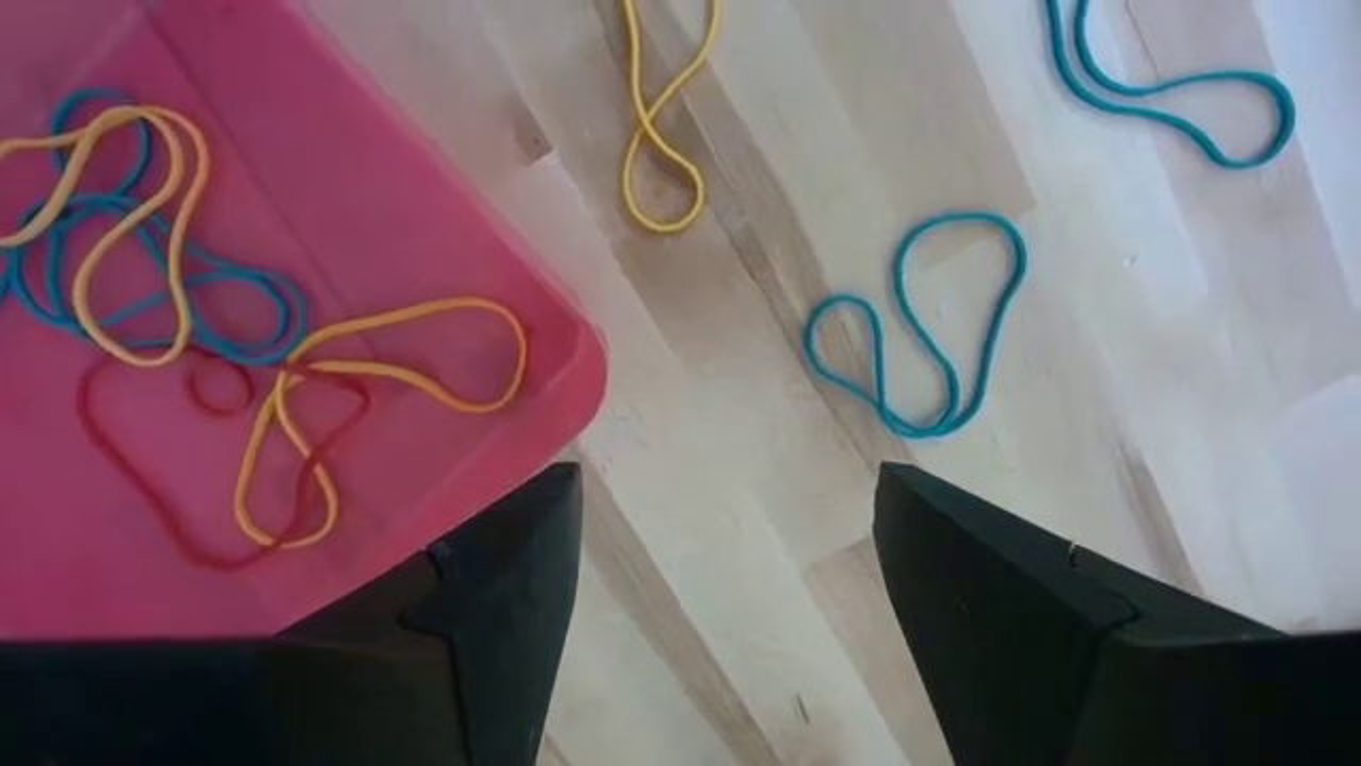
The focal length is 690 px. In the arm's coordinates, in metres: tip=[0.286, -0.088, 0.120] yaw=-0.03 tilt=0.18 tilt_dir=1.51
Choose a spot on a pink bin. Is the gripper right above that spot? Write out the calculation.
Pink bin: pixel (343, 205)
Going straight down, the gripper lands at: (705, 365)
Offset right in the image ≈ -0.119 m
Offset up in the image ≈ 0.053 m
Image right, in the arm's axes = (cos(yaw), sin(yaw)) = (cos(-0.03), sin(-0.03)) = (1.000, -0.030)
Image up, in the arm's axes = (-sin(yaw), cos(yaw)) = (0.030, 1.000)
Move = offset right × image right + offset up × image up = -0.119 × (1.000, -0.030) + 0.053 × (0.030, 1.000) = (-0.117, 0.057) m
New position = tip + move = (0.286, -0.088) + (-0.117, 0.057) = (0.169, -0.031) m
Length of the move = √((-0.117)² + 0.057²) = 0.130 m
Lined up (within 0.02 m)? 0.130 ≥ 0.02, so no
